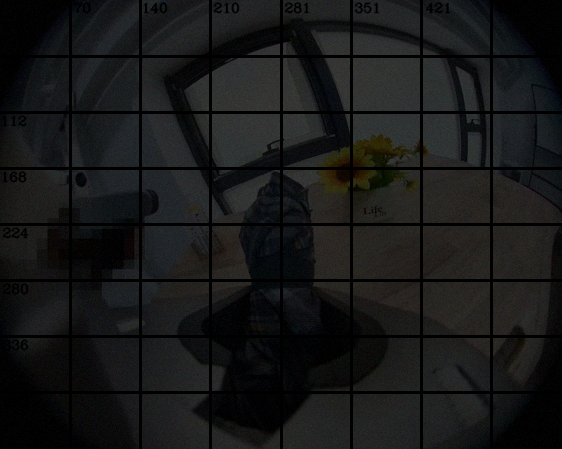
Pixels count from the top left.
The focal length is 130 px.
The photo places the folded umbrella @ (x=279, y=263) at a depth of 9.3 cm.
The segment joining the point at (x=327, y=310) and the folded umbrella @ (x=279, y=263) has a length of 4.8 cm.
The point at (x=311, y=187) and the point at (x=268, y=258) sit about 54.0 cm from each other.
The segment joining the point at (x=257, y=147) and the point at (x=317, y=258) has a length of 83.1 cm.
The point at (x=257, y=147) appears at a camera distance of 80.4 cm.
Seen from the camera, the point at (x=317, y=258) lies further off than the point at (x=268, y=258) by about 14.4 cm.
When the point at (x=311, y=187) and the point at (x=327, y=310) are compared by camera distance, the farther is the point at (x=311, y=187).
